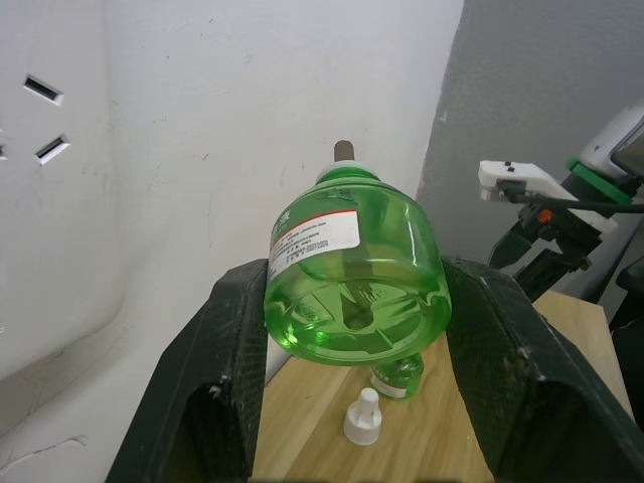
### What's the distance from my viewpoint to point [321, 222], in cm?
approx. 8.6 centimetres

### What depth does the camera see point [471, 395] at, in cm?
approx. 7.6 centimetres

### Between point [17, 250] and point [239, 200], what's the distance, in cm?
approx. 13.5 centimetres

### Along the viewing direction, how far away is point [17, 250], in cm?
approx. 11.1 centimetres

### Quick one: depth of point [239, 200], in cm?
approx. 23.9 centimetres

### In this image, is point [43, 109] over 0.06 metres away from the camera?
yes

